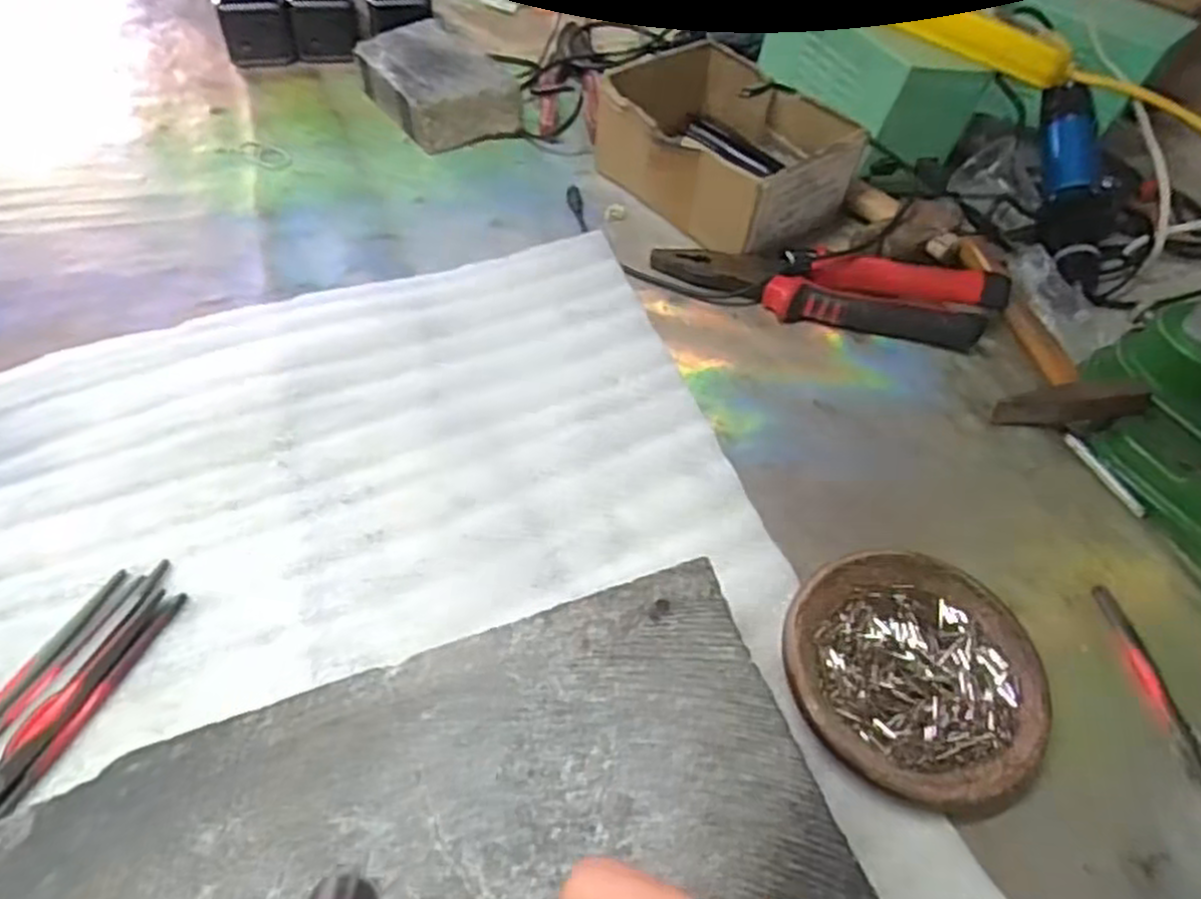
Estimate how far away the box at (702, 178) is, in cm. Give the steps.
Opposite edges: (598, 82), (834, 218)
Physical size across the line of sight ≈ 19.8 cm
Size in pixels = √((834 − 598)² + (218 − 82)²) = 272 px
Focal length ≈ 770 px
Distance = focal length × physical size ÷ size in pixels = 770 × 19.8 ÷ 272 = 56.1 cm
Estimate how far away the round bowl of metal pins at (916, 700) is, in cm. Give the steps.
Opposite edges: (787, 683), (1049, 683)
Physical size across the line of sight ≈ 11.5 cm
Size in pixels = 1049 − 787 = 262 px
Distance = focal length × physical size ÷ size in pixels = 770 × 11.5 ÷ 262 = 33.8 cm
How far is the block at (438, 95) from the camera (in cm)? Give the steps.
Opposite edges: (372, 101), (504, 66)
Physical size across the line of sight ≈ 10.9 cm
Size in pixels = √((504 − 372)² + (101 − 66)²) = 137 px
Distance = focal length × physical size ÷ size in pixels = 770 × 10.9 ÷ 137 = 61.3 cm
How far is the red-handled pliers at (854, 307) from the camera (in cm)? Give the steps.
Opposite edges: (650, 264), (1002, 310)
Physical size across the line of sight ≈ 23.1 cm
Size in pixels = √((1002 − 650)² + (310 − 264)²) = 355 px
Distance = focal length × physical size ÷ size in pixels = 770 × 23.1 ÷ 355 = 50.1 cm
